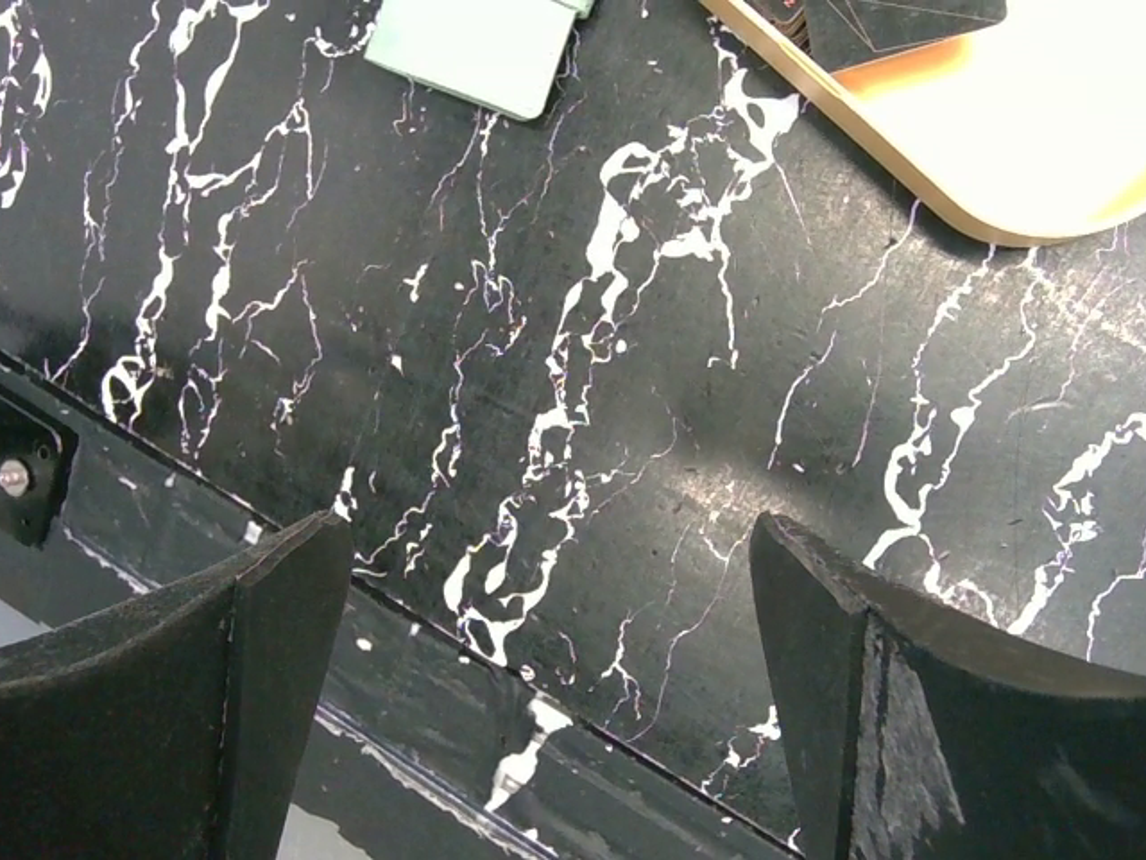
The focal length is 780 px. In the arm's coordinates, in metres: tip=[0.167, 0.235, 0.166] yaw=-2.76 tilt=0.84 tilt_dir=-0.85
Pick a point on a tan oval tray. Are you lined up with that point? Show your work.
Tan oval tray: pixel (1046, 120)
Spot straight below the gripper: (701, 447)
Offset right in the picture ≈ 0.110 m
Offset up in the picture ≈ 0.107 m
Picture right, in the arm's axes = (cos(yaw), sin(yaw)) = (cos(-2.76), sin(-2.76)) = (-0.928, -0.372)
Picture up, in the arm's axes = (-sin(yaw), cos(yaw)) = (0.372, -0.928)
Move = offset right × picture right + offset up × picture up = 0.110 × (-0.928, -0.372) + 0.107 × (0.372, -0.928) = (-0.062, -0.140) m
New position = tip + move = (0.167, 0.235) + (-0.062, -0.140) = (0.105, 0.095) m
Distance to move = √((-0.062)² + (-0.140)²) = 0.153 m
Lined up (within 0.02 m)? 0.153 ≥ 0.02, so no
